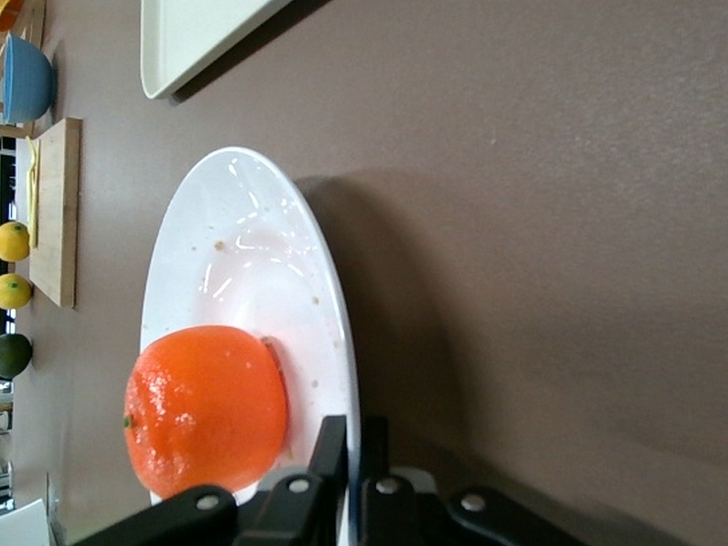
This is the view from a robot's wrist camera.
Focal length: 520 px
From the lens, the surface at (x=162, y=289) is about 29 centimeters away.
The surface at (x=285, y=325) lies at roughly 23 centimeters from the camera.
The distance from the surface at (x=327, y=482) to the surface at (x=439, y=503) is 3 centimeters.
The distance between the lens and the surface at (x=439, y=503) is 12 centimeters.
Measured in 3D, the distance from the surface at (x=673, y=20) to the surface at (x=162, y=289) is 26 centimeters.
The surface at (x=673, y=20) lies at roughly 11 centimeters from the camera.
